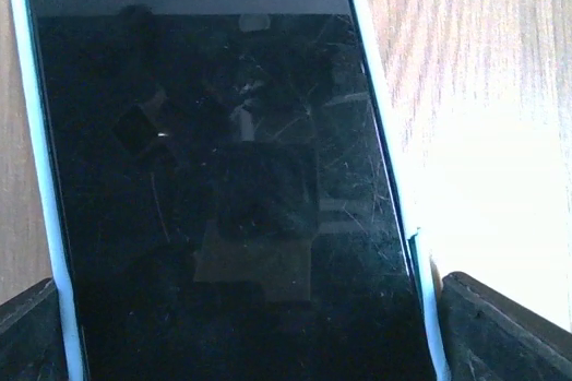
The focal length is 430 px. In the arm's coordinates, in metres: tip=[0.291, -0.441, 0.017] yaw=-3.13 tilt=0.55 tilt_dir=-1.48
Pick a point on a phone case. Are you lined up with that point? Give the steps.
Phone case: pixel (72, 333)
Where the gripper would land: (255, 305)
Gap right in the picture ≈ -0.036 m
Gap up in the picture ≈ -0.003 m
Picture right, in the arm's axes = (cos(yaw), sin(yaw)) = (cos(-3.13), sin(-3.13)) = (-1.000, -0.012)
Picture up, in the arm's axes = (-sin(yaw), cos(yaw)) = (0.012, -1.000)
Move = gap right * picture right + gap up * picture up = -0.036 * (-1.000, -0.012) + (-0.003) * (0.012, -1.000) = (0.036, 0.003) m
Target = tip + move = (0.291, -0.441) + (0.036, 0.003) = (0.327, -0.438) m
Distance to move = sqrt(0.036^2 + 0.003^2) = 0.036 m
Lined up (within 0.02 m)? 0.036 >= 0.02, so no
